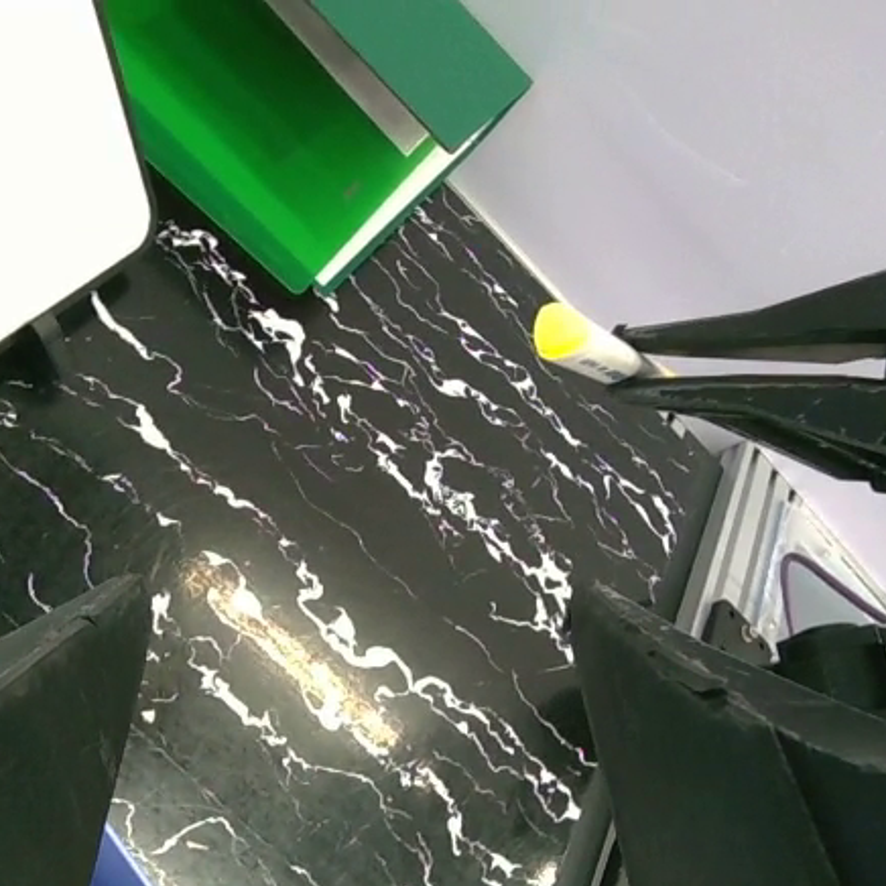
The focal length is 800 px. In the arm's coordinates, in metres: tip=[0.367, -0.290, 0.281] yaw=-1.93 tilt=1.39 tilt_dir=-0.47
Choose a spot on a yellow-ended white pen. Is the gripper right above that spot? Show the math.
Yellow-ended white pen: pixel (574, 344)
Going straight down, the gripper lands at: (52, 776)
Error right in the picture ≈ 0.043 m
Error up in the picture ≈ 0.063 m
Picture right, in the arm's axes = (cos(yaw), sin(yaw)) = (cos(-1.93), sin(-1.93)) = (-0.352, -0.936)
Picture up, in the arm's axes = (-sin(yaw), cos(yaw)) = (0.936, -0.352)
Move = error right * picture right + error up * picture up = 0.043 * (-0.352, -0.936) + 0.063 * (0.936, -0.352) = (0.044, -0.062) m
New position = tip + move = (0.367, -0.290) + (0.044, -0.062) = (0.411, -0.352) m
Length of the move = sqrt(0.044^2 + (-0.062)^2) = 0.076 m
Lined up (within 0.02 m)? 0.076 >= 0.02, so no
